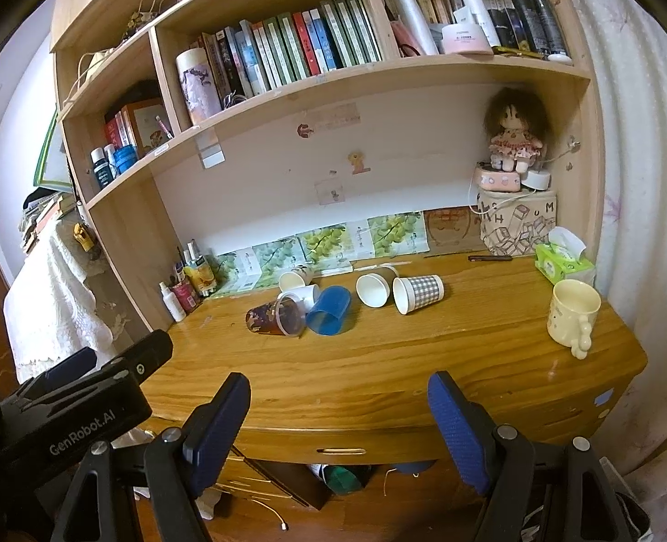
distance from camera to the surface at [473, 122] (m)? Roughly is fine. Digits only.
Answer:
0.59
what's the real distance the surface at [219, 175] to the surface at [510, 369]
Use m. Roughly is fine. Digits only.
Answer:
0.84
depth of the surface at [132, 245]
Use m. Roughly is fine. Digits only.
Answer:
0.66
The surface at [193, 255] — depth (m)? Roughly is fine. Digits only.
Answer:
0.81
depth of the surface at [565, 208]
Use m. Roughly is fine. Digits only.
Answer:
0.48
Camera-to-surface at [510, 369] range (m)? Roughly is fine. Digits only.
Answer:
0.34
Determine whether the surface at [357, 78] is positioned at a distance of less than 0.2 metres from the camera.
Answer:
no
